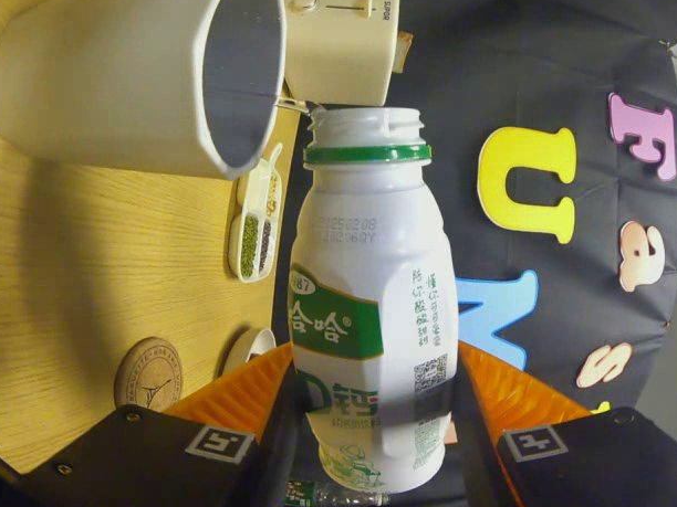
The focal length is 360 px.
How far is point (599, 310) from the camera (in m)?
0.88
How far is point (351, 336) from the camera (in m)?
0.10
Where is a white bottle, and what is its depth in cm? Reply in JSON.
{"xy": [371, 297], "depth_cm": 9.4}
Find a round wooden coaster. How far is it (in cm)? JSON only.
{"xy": [149, 369], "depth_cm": 21.4}
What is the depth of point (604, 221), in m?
0.91
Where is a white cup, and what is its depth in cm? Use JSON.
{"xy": [135, 71], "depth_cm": 7.1}
